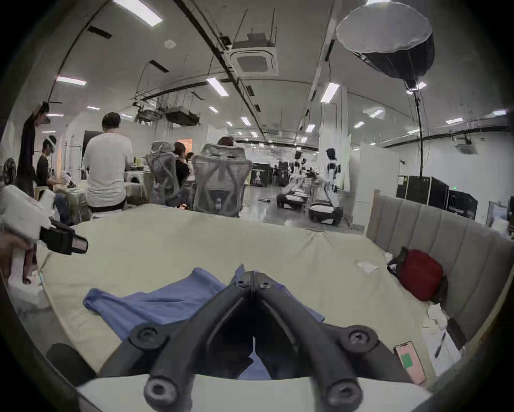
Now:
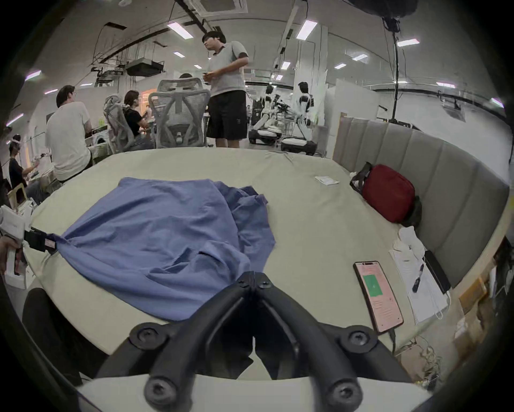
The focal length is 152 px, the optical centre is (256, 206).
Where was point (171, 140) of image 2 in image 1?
[210, 205]
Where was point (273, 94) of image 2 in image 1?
[301, 159]
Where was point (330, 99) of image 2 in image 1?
[355, 163]
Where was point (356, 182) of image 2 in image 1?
[393, 265]
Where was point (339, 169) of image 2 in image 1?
[375, 250]
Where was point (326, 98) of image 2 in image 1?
[350, 161]
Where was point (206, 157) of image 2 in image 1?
[252, 236]
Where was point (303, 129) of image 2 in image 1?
[330, 196]
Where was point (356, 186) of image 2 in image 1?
[393, 269]
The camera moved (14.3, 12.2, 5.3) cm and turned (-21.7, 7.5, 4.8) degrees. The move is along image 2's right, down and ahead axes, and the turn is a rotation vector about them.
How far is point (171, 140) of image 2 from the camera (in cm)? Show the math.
Match in image 1: (210, 205)
Lens distortion: too large to triangulate
Estimated depth ≈ 111.4 cm
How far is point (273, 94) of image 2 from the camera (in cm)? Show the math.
Match in image 1: (301, 159)
Lens distortion: too large to triangulate
Estimated depth ≈ 309.7 cm
